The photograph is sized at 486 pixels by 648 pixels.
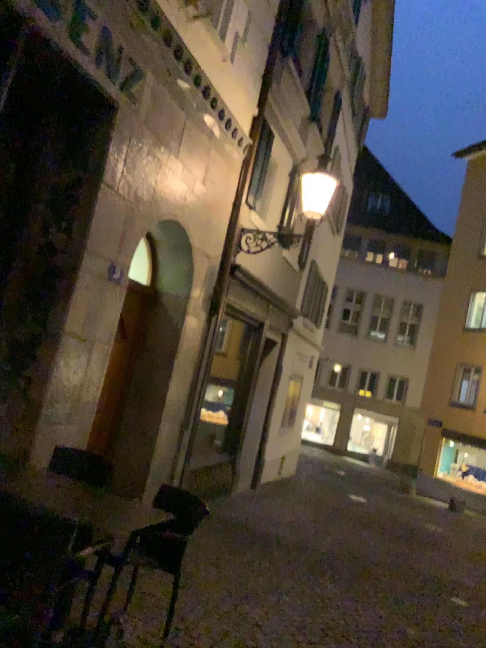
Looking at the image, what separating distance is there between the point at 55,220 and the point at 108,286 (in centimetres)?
70

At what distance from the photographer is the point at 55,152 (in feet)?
14.4

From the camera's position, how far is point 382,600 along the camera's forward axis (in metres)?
4.48

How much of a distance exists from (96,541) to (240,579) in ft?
6.82

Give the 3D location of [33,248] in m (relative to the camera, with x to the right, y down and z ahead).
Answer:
(-1.66, -0.55, 4.28)

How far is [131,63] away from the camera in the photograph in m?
4.42

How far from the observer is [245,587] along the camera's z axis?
4.30 m

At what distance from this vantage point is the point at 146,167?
16.1 feet

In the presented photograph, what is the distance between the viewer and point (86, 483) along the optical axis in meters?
3.68

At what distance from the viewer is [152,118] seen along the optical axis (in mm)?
4824

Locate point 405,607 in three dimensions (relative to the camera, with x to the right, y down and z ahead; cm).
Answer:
(132, 235, 439)

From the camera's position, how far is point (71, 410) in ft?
14.6

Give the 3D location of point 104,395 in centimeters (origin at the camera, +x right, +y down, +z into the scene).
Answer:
(-124, 70, 485)

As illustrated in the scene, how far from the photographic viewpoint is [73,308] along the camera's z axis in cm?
424
